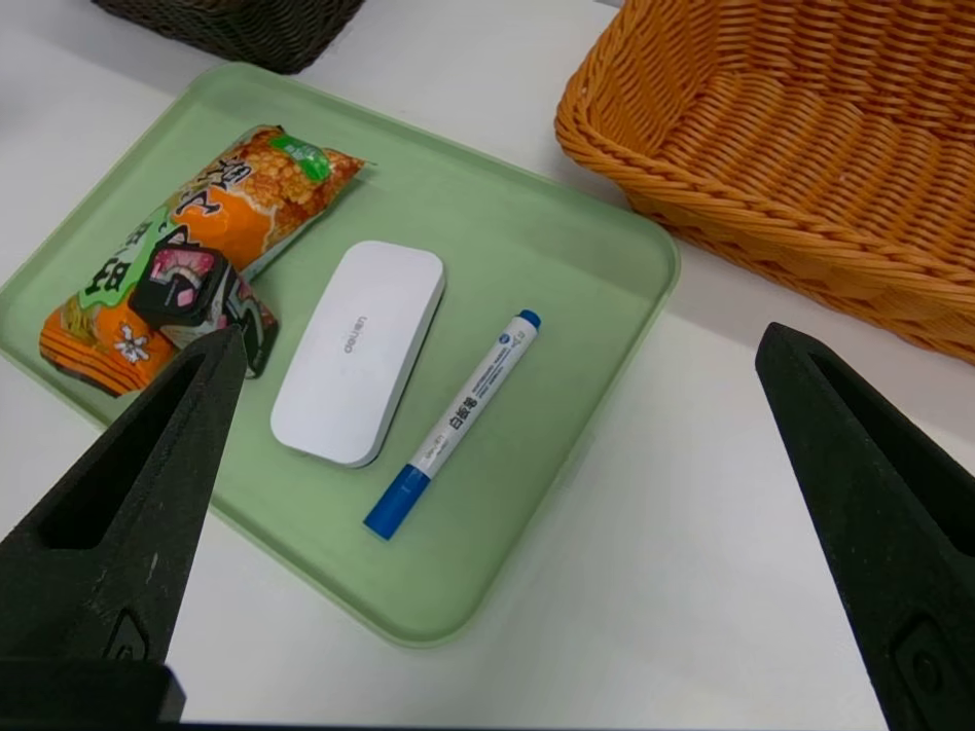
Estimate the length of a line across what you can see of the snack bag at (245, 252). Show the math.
Real size ≈ 19.2 cm
Edge pixels: (107, 391), (344, 154)
Size in pixels = sqrt((344 - 107)^2 + (391 - 154)^2) = 335 px
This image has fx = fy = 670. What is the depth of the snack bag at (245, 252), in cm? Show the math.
Distance from the camera = focal length * real size / size in pixels = 670 * 19.2 / 335 = 38.4 cm
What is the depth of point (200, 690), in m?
0.328
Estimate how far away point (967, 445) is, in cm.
31.8
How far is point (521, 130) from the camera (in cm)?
44.3
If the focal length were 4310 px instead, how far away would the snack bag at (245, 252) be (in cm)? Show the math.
Distance from the camera = focal length * real size / size in pixels = 4310 * 19.2 / 335 = 247.0 cm
